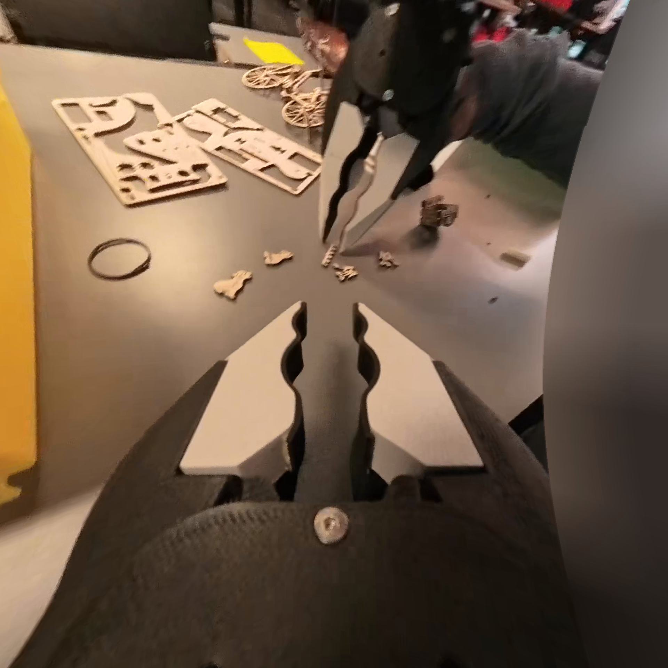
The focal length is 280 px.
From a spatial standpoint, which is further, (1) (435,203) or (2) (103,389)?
(1) (435,203)

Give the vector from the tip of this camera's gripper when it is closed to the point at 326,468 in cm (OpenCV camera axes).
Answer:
(-0.4, 9.5, 1.3)

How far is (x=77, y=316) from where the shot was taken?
0.573 ft

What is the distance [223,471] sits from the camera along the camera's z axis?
6.2 centimetres

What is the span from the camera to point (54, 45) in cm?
37.8

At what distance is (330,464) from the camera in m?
0.167

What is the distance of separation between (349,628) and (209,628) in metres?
0.020

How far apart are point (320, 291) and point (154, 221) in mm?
147

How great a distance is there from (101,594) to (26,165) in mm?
311

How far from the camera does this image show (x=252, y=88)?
1.301ft

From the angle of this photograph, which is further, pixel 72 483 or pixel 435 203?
pixel 435 203

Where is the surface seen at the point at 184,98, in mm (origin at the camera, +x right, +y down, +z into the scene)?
(-181, -285, 339)

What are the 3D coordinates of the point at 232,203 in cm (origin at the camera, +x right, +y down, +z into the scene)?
(-9.6, -12.4, 26.4)

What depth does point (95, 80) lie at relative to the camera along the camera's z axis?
0.312 metres

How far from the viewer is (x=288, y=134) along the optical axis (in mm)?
359

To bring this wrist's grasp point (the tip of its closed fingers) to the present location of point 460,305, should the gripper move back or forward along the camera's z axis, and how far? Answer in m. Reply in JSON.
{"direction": "forward", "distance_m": 0.118}

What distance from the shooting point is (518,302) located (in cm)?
29.6

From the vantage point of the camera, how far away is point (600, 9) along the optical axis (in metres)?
2.973

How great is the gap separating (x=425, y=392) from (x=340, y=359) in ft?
0.412

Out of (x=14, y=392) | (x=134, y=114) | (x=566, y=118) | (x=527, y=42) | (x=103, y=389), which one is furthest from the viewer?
(x=134, y=114)

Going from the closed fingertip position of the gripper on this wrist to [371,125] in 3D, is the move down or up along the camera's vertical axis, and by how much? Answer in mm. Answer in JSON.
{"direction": "up", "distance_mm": 147}

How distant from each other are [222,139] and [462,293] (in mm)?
308

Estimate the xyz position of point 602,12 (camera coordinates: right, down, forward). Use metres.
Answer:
(2.884, -3.464, 3.015)

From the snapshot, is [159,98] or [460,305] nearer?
[460,305]

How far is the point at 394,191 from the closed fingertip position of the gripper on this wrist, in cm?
12.2

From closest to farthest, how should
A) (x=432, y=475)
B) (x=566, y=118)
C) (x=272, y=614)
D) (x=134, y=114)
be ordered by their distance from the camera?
(x=272, y=614) < (x=432, y=475) < (x=566, y=118) < (x=134, y=114)

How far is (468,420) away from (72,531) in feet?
0.571
